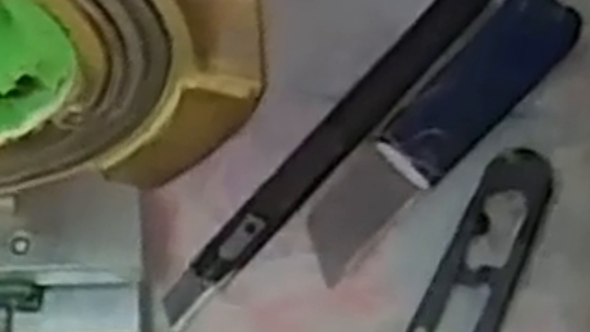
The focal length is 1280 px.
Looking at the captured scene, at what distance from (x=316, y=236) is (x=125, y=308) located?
58mm

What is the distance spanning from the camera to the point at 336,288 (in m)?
0.342

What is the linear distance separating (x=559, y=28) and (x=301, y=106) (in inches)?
3.03

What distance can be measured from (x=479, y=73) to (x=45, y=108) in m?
0.179

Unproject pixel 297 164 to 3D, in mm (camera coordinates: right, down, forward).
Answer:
(1, 0, 350)

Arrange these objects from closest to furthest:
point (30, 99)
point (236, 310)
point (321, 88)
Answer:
point (30, 99) < point (236, 310) < point (321, 88)

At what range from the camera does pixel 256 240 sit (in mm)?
342

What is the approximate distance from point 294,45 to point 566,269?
3.93 inches

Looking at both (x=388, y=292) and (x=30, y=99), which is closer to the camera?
(x=30, y=99)

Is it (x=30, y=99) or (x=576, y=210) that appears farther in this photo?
(x=576, y=210)

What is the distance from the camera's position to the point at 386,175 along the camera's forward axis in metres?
0.354

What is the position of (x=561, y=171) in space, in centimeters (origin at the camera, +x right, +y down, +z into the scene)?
(7.4, 0.2, 36.6)

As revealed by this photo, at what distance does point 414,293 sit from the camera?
1.124 feet

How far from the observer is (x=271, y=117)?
367mm

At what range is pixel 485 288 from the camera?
341 mm

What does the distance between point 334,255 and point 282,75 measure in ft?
0.192

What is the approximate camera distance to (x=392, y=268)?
34.6cm

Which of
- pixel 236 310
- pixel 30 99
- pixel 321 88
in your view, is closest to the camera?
pixel 30 99

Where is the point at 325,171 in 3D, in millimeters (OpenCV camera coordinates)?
(8, 2, 352)

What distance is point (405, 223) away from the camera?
351mm

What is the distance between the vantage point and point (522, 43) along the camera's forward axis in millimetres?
371

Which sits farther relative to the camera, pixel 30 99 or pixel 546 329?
pixel 546 329

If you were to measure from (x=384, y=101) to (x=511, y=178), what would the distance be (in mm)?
41
